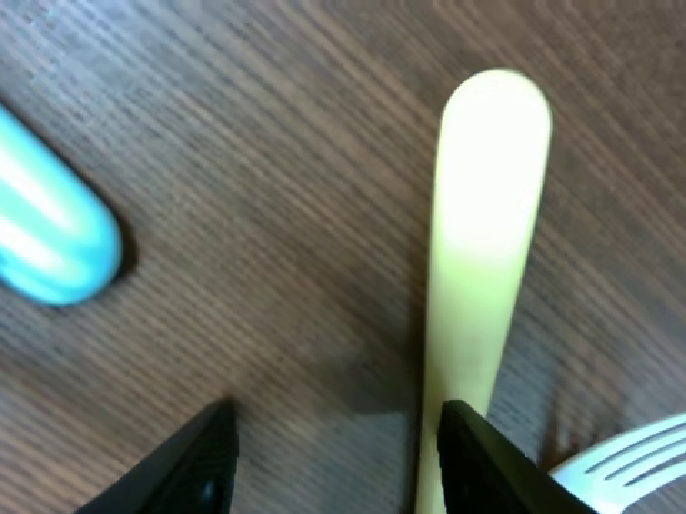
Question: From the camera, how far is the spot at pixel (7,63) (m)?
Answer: 0.079 m

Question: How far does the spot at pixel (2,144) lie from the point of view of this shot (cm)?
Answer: 7.5 cm

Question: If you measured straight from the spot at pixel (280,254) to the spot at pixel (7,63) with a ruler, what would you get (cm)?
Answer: 5.8 cm

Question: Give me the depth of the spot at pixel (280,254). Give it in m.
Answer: 0.093 m

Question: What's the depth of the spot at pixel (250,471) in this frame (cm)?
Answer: 10.1 cm

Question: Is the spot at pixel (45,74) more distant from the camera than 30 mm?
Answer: yep

